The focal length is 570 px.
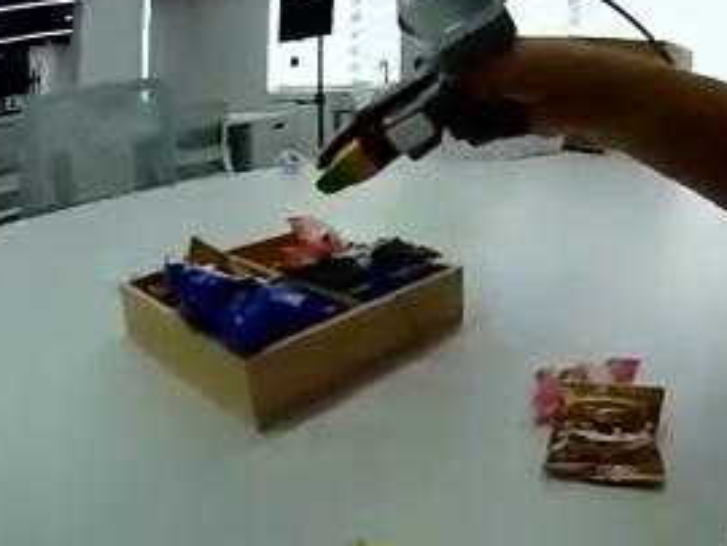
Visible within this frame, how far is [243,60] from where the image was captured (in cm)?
481.6

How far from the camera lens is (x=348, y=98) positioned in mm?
3751

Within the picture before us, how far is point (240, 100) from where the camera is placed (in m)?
4.968

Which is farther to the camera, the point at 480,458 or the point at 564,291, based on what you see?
the point at 564,291

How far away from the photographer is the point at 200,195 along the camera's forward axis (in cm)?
103.9

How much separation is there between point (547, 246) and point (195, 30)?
5869 mm

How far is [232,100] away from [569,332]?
5132 millimetres

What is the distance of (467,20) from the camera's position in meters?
0.356

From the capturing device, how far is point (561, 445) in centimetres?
27.0

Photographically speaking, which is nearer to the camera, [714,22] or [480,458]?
[480,458]

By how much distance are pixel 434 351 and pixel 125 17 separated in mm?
5788

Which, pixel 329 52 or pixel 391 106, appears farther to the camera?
pixel 329 52

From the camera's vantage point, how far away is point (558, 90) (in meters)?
0.357

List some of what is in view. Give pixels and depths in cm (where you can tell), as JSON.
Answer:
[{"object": "wooden divided tray", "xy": [289, 316], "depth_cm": 33.8}, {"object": "large white counter", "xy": [25, 453]}]

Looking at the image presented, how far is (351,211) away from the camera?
0.844 metres

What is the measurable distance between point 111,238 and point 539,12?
2.566 meters

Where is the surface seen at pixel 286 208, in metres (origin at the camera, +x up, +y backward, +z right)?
(0.100, -0.877, -0.122)

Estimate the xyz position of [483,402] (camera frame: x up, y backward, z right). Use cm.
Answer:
(-7.9, -33.3, 7.2)
